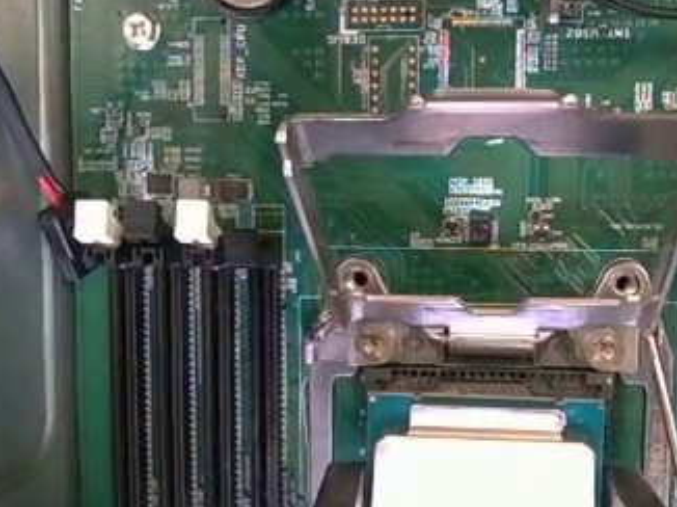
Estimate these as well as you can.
How distant is the open socket at (x=482, y=360) from the spot at (x=547, y=370)? approximately 0.5 in
Distance of the spot at (x=337, y=381) relative to the spot at (x=657, y=190)? approximately 3.0 in
What's the length of the vector from the spot at (x=79, y=291) to the spot at (x=644, y=273)? approximately 4.8 in
What is the distance between the camera and the spot at (x=79, y=291)? approximately 7.2 in
For this image, determine the depth of the spot at (x=580, y=206). approximately 6.5 in
How far into the scene is the open socket at (x=482, y=360), counting from the camera? approximately 6.5 in
